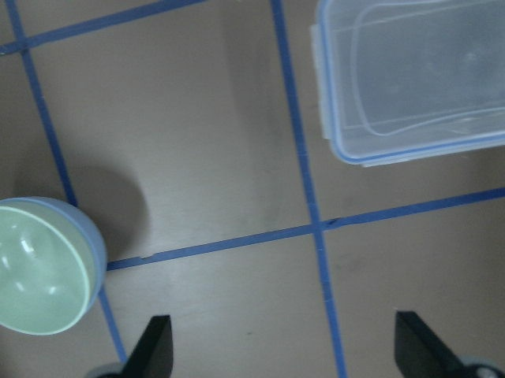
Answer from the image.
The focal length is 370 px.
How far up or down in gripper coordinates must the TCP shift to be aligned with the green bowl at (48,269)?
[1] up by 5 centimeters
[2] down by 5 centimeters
[2] down by 5 centimeters
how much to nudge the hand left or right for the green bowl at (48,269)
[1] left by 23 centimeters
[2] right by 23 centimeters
[1] left by 23 centimeters
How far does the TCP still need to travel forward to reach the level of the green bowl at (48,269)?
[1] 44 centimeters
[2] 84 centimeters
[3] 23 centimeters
[3] 23 centimeters
